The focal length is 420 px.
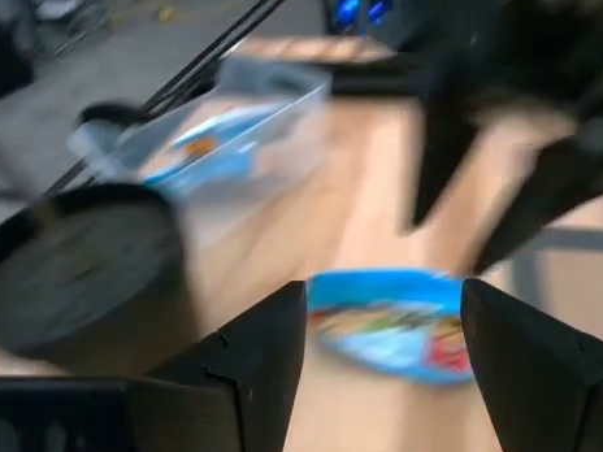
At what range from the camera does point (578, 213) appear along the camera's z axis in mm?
324

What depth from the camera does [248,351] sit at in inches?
2.71

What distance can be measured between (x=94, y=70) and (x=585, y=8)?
3533mm

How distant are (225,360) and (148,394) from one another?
2.8 cm

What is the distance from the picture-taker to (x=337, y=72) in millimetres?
546

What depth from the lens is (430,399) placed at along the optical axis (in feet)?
0.792

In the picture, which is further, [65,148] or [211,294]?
[65,148]

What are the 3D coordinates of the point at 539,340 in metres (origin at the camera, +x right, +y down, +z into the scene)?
(0.041, 0.020, 0.067)

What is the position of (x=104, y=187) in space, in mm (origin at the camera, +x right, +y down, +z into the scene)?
(-127, -25, 290)

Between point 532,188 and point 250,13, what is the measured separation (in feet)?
12.449

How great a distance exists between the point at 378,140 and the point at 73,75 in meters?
3.307

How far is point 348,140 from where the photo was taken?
1.489ft

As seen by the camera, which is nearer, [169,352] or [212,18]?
[169,352]

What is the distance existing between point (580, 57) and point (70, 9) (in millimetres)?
4383

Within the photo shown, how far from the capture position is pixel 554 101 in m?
0.162

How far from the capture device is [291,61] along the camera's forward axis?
593 millimetres

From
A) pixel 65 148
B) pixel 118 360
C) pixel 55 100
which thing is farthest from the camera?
pixel 55 100

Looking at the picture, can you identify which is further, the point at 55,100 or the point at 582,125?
the point at 55,100

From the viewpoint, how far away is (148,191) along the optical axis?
283 millimetres

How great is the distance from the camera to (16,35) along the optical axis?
339.6 cm

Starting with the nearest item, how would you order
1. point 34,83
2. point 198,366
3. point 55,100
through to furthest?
point 198,366, point 55,100, point 34,83

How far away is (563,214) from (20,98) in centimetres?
350.1

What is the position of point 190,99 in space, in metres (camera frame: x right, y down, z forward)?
(-0.142, -0.164, 0.563)
